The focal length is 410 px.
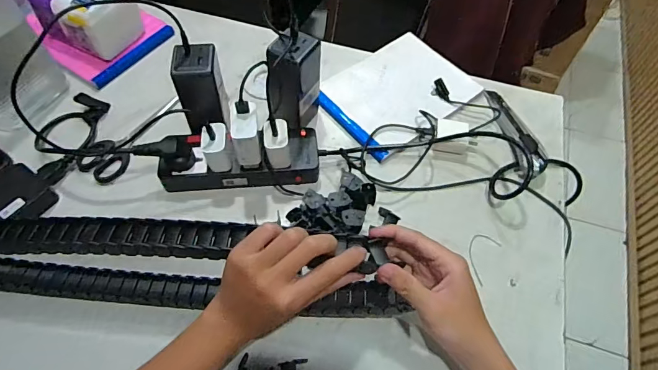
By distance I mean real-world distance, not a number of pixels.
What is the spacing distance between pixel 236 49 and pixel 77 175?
0.353m

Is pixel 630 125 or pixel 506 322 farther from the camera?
pixel 630 125

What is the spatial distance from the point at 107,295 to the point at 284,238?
0.815 feet

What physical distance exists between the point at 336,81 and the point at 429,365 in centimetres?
40.6

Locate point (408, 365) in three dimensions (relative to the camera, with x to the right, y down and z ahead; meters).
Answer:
(0.081, 0.185, 0.430)

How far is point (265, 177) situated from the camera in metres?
0.514

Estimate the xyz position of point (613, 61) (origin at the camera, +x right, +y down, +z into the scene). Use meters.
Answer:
(1.540, -0.676, 2.253)

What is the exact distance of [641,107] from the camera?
1817 mm

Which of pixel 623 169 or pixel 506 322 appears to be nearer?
pixel 506 322

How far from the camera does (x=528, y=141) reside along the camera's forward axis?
567 millimetres

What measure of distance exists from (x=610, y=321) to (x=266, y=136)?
55.73 inches

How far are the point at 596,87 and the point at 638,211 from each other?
831mm

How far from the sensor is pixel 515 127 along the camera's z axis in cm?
58.7

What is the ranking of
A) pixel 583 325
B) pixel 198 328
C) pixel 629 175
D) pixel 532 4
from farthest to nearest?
pixel 629 175 > pixel 583 325 > pixel 532 4 > pixel 198 328

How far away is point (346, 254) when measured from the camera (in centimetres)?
35.3

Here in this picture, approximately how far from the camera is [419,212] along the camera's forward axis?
52.2 cm

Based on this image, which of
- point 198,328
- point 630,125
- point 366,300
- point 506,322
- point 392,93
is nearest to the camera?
point 198,328

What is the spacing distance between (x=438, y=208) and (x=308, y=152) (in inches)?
7.12

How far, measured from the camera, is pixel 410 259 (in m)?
0.415

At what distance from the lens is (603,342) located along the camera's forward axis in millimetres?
1344

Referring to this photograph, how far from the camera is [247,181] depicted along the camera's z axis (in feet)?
1.693

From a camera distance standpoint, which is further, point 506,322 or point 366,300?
point 506,322

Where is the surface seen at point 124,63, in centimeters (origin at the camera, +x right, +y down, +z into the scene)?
(-34.0, -20.3, 65.5)
